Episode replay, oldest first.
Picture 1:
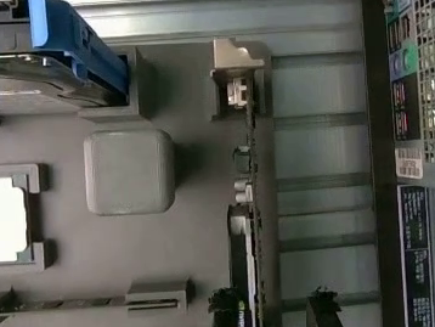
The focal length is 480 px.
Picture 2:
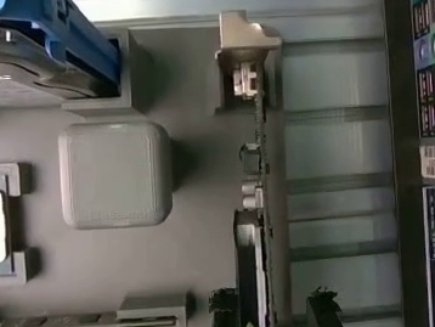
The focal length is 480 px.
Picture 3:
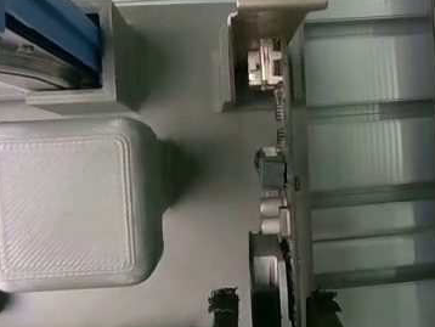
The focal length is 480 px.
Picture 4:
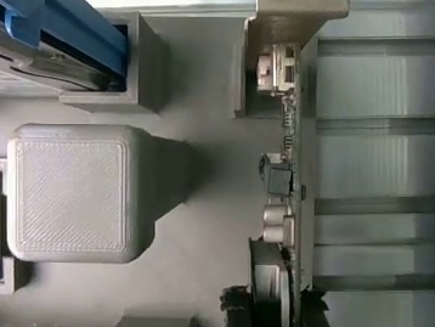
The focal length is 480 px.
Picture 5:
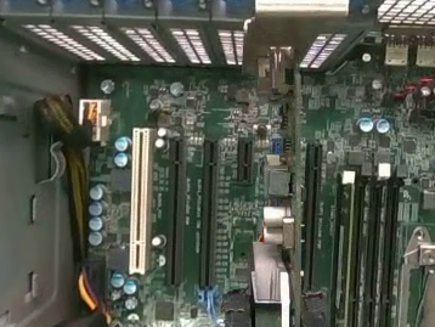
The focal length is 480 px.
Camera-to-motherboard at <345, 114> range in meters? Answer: 0.280 metres
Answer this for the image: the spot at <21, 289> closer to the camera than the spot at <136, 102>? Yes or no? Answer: Yes
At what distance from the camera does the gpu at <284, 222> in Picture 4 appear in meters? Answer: 0.147 metres
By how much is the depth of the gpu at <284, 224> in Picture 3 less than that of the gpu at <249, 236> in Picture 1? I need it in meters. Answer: 0.080 metres
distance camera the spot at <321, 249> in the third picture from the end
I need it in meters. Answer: 0.223 metres
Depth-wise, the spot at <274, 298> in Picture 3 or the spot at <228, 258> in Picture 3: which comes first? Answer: The spot at <274, 298> in Picture 3
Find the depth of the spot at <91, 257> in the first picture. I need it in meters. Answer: 0.298 metres
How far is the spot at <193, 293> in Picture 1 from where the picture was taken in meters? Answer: 0.299 metres
